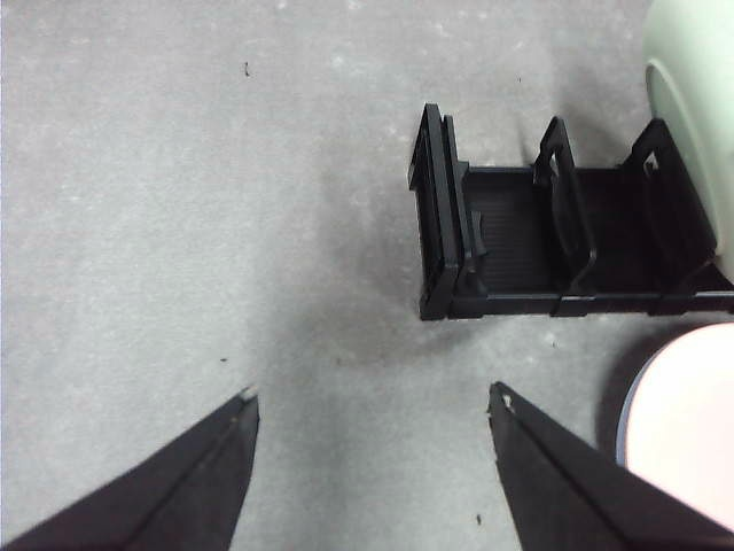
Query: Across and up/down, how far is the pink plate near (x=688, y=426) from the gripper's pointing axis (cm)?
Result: Right 19.8 cm and down 13.5 cm.
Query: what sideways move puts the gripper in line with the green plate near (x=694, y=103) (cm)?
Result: Right 16.3 cm.
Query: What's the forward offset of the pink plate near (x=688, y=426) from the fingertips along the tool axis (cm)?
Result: Approximately 17.3 cm.
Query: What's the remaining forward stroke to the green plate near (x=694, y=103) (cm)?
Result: Approximately 17.9 cm.
